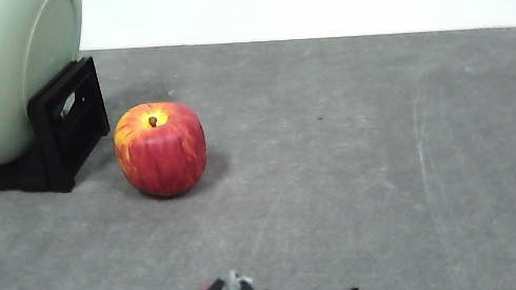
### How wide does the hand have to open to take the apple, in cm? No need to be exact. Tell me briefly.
Just about 7 cm.

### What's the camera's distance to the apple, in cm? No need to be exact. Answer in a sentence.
It's 35 cm away.

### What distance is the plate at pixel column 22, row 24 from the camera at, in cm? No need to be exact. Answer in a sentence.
The camera is 33 cm from the plate at pixel column 22, row 24.

